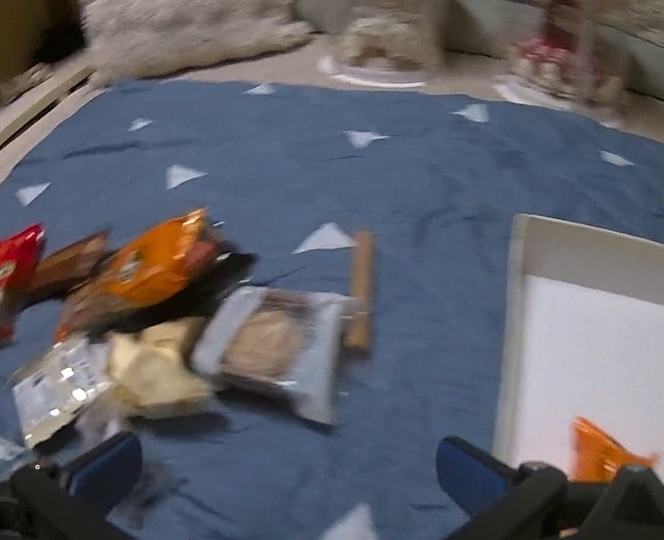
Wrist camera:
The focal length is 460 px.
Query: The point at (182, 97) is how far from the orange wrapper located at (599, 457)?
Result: 57.5 cm
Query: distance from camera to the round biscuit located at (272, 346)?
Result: 25.7 cm
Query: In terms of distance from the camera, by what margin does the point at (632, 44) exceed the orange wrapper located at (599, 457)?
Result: 41.2 cm
